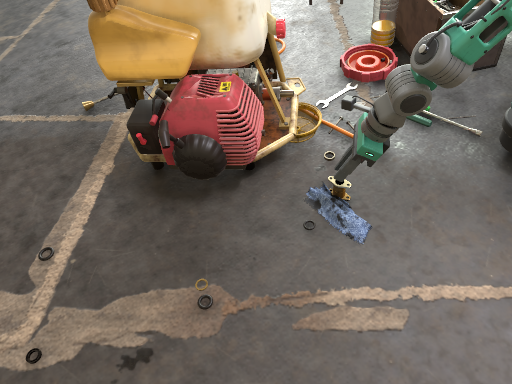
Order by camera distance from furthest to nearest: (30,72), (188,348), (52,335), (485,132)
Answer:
(30,72) > (485,132) > (52,335) > (188,348)

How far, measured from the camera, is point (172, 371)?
0.807 m

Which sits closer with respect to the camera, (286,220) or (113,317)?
(113,317)

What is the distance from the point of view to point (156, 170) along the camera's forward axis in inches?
46.89

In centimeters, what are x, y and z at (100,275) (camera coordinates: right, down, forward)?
(-37.0, 19.9, 97.7)

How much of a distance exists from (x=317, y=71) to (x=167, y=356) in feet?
3.371

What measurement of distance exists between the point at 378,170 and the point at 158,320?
660 mm

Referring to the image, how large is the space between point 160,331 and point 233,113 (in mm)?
502

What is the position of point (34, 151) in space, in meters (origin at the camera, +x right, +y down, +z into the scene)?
(-0.712, -0.130, 1.321)

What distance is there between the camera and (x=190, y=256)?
0.980 m

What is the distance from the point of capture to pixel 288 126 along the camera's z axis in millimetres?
1140

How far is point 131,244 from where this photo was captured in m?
1.026

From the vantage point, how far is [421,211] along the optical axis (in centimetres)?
98.2

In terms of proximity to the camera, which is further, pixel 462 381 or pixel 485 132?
pixel 485 132

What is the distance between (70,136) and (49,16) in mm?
1022

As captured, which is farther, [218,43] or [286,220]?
[286,220]

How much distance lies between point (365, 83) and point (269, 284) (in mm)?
777

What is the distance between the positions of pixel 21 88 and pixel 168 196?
0.918m

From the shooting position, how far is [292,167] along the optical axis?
3.709 feet

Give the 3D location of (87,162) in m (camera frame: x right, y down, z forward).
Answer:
(-0.514, -0.090, 1.253)

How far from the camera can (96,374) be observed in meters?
0.822

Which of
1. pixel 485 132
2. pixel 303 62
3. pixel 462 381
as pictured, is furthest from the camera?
pixel 303 62

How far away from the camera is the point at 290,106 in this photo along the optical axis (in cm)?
121.5
